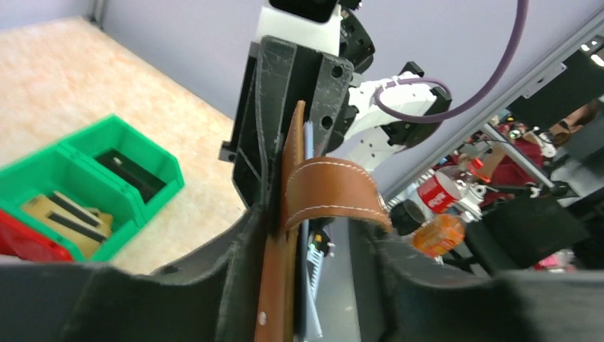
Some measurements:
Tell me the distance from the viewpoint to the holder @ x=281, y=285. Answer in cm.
12.3

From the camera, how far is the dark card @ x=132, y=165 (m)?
0.593

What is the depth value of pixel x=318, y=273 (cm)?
71.3

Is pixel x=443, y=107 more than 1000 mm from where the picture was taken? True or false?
false

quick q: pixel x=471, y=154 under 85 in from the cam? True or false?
true

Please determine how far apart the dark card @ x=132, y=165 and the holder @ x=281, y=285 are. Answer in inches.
22.7

